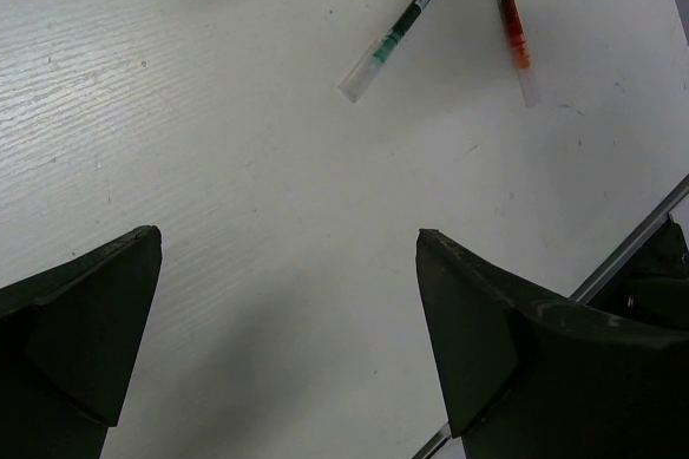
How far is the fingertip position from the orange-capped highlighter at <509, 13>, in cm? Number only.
30.4
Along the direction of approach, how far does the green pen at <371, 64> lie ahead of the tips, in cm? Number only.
16.9
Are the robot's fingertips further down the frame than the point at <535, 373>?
no
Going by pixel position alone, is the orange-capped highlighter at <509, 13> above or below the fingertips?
above
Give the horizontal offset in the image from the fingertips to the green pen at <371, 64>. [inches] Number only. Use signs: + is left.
-1.9
